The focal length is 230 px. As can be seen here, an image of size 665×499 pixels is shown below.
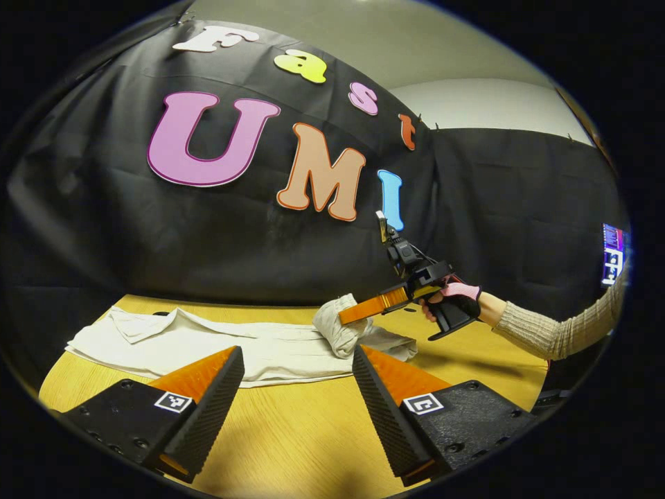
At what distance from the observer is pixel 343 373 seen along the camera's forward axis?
293 mm

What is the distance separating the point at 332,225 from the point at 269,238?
198 millimetres

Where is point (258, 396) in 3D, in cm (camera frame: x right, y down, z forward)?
(-8.0, 19.9, 19.7)

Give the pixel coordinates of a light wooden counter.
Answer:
(300, 430)

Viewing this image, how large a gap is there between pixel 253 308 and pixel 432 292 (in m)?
0.457

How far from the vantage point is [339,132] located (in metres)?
0.632

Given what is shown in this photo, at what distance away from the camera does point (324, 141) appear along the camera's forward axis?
58.3cm

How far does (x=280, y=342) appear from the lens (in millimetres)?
366

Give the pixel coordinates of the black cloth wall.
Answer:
[86, 229]

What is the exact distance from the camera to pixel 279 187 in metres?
0.523

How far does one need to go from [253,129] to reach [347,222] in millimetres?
408

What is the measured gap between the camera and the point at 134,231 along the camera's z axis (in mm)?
338

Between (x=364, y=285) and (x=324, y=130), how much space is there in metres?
0.590

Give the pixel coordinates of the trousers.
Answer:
(217, 346)

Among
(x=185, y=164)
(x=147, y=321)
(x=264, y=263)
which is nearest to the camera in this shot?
(x=147, y=321)

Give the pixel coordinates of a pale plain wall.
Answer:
[481,104]

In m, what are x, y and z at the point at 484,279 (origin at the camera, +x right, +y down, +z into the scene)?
(0.659, 0.139, 0.780)

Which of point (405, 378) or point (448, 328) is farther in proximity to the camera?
point (448, 328)

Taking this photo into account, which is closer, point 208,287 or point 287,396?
point 287,396

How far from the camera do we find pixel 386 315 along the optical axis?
2.294 ft

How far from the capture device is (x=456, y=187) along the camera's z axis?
3.034 ft
